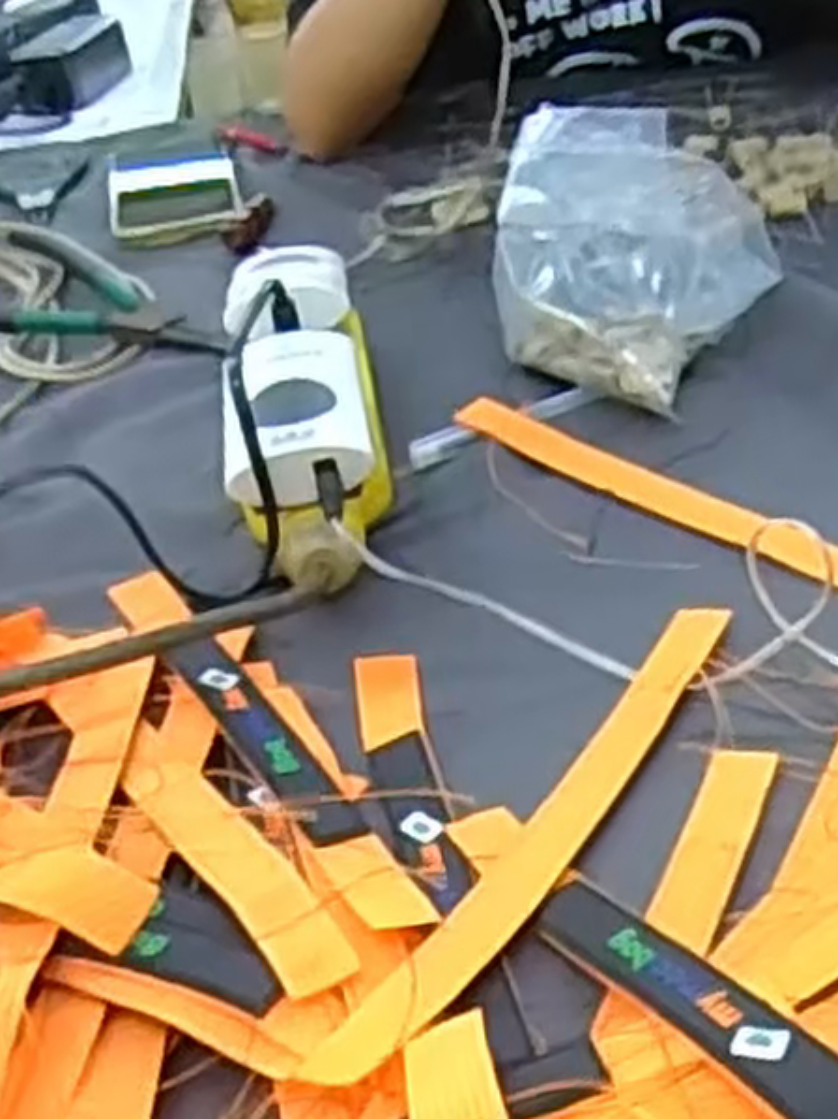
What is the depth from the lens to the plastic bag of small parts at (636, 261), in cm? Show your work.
Opposite edges: (647, 107), (649, 412)
True size parallel to the image plane ≈ 13.1 cm
Size in pixels = √((649 - 647)² + (412 - 107)²) = 305 px
Focal length ≈ 1450 px
Distance from the camera = focal length × true size / size in pixels = 1450 × 13.1 / 305 = 62.3 cm
